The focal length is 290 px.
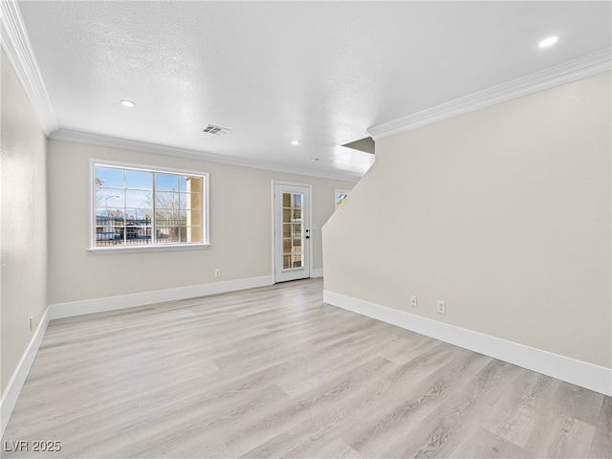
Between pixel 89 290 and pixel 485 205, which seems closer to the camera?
pixel 485 205

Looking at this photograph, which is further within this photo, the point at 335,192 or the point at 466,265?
the point at 335,192

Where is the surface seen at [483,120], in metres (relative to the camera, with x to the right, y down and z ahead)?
(1.67, -1.03, 2.70)

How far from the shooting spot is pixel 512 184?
2.51 meters

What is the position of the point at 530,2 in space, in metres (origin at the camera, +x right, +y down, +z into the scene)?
(1.24, -1.26, 1.59)

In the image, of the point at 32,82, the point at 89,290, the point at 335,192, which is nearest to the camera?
the point at 32,82

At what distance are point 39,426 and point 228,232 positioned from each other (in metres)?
3.68

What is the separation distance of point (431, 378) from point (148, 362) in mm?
2399

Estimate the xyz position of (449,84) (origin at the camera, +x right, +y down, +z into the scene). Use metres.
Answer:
(1.26, -1.27, 2.50)

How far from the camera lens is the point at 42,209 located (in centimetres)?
320

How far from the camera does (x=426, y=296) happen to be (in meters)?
3.13

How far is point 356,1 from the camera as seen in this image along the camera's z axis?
62.4 inches

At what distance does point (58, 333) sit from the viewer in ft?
10.5

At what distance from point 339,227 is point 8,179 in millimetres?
3396

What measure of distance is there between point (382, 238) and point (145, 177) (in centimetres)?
365

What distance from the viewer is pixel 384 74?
7.64 ft

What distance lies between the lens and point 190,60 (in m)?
2.14

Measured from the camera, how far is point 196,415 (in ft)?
6.01

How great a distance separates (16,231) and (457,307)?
377 cm

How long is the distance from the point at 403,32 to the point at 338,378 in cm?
250

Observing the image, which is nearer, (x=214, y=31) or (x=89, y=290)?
(x=214, y=31)

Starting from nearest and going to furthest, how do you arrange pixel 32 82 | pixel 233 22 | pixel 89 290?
pixel 233 22, pixel 32 82, pixel 89 290

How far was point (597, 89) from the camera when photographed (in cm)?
210
